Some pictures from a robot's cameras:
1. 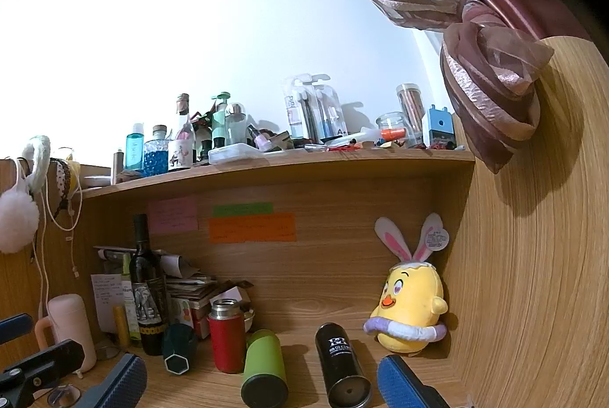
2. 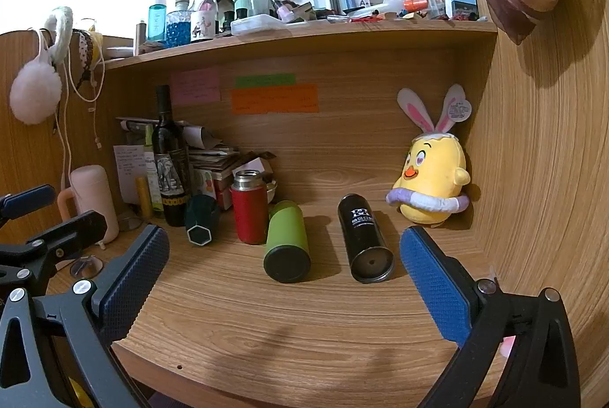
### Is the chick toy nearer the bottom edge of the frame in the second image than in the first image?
no

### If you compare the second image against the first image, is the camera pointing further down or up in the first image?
up

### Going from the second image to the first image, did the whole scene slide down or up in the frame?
down

